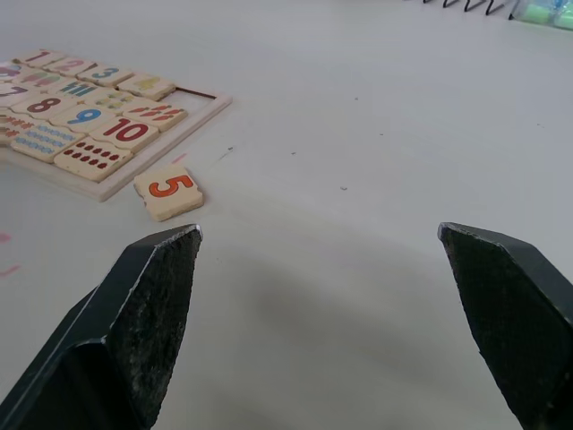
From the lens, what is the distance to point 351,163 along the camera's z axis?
0.205 m

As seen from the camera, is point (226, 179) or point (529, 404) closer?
point (529, 404)

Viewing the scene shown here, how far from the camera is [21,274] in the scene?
0.143 m

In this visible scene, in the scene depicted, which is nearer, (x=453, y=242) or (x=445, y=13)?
(x=453, y=242)

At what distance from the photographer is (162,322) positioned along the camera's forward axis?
0.074m

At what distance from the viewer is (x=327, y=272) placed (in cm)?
14.6

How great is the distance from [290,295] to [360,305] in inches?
1.06

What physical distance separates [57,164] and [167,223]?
81 mm

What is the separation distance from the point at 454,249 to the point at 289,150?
136 millimetres

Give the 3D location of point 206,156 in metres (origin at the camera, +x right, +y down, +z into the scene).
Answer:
(-0.048, -0.033, 0.208)

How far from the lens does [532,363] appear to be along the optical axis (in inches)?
2.54

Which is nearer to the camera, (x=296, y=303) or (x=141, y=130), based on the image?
(x=296, y=303)

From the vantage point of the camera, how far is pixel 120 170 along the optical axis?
191mm

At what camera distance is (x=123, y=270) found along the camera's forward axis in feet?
0.221

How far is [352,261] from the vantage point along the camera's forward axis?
5.92 inches

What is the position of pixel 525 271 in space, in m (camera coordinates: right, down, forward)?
(0.046, 0.011, 0.067)

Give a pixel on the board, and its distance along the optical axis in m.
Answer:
(93, 131), 0.217 m

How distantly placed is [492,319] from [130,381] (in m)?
0.074
